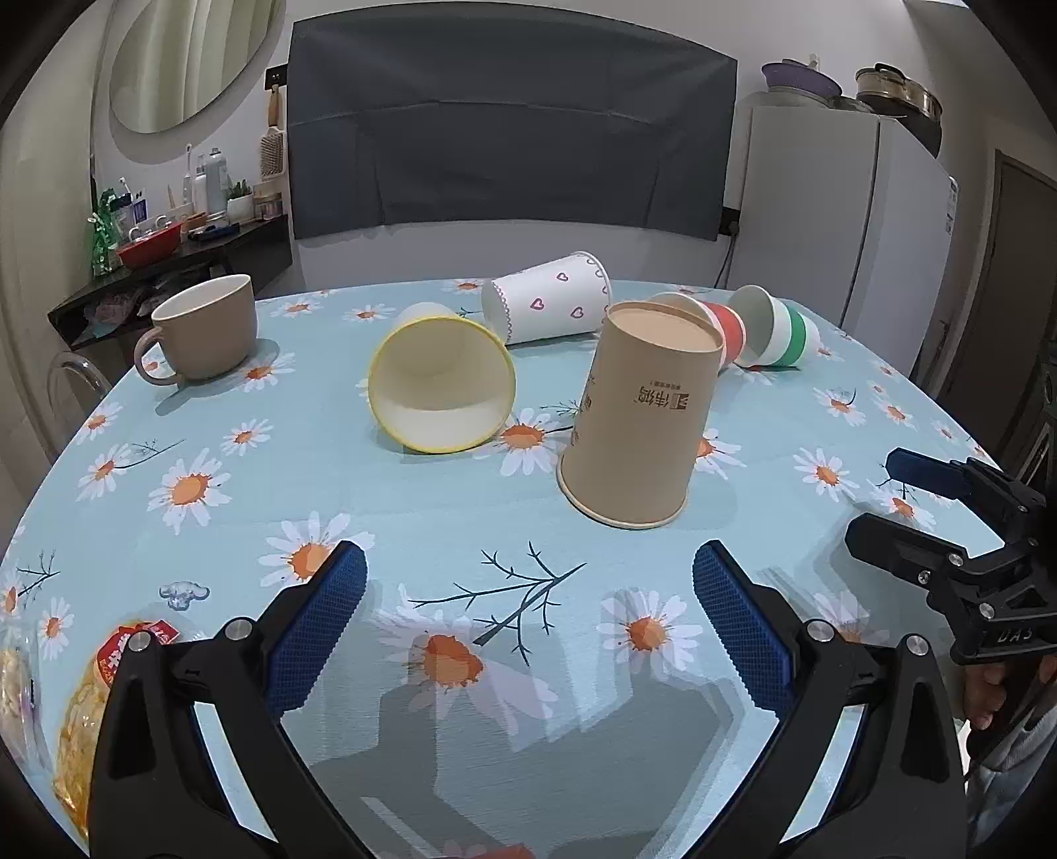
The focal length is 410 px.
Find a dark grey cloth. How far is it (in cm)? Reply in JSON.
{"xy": [427, 112], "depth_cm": 69.6}
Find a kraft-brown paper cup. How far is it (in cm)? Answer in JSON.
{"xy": [625, 466], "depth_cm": 16.7}
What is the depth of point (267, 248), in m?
0.691
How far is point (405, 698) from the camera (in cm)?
11.2
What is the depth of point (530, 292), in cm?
29.5
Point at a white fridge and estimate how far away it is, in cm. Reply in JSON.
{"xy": [816, 186], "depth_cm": 67.1}
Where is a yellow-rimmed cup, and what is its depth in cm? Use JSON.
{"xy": [442, 383], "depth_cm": 23.0}
